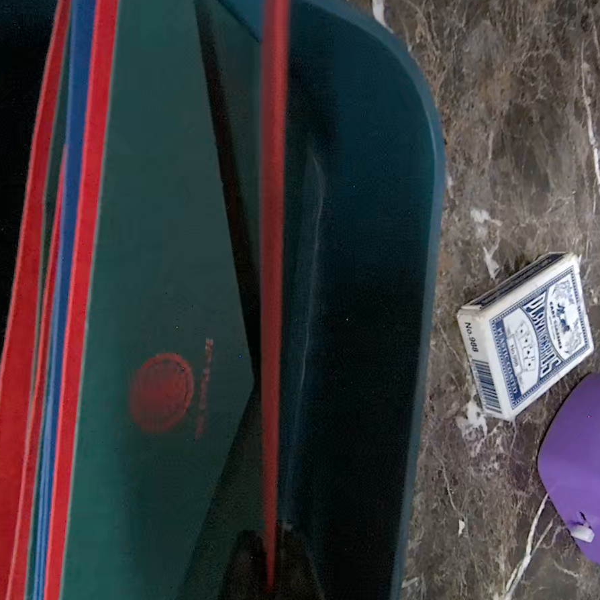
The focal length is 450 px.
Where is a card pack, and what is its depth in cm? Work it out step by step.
Location: (524, 335)
Opposite edges: (499, 285), (557, 379)
Size in pixels = sqrt((557 - 499)^2 + (379 - 285)^2) = 110 px
Physical size ≈ 7.0 cm
Distance = focal length * physical size / size in pixels = 450 * 7.0 / 110 = 28.6 cm
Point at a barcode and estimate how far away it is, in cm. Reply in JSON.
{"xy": [491, 394], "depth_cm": 27.2}
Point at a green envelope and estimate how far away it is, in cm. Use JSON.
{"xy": [162, 225], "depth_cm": 12.0}
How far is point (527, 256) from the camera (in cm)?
29.9
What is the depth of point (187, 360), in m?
0.127
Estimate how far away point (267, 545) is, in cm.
8.3
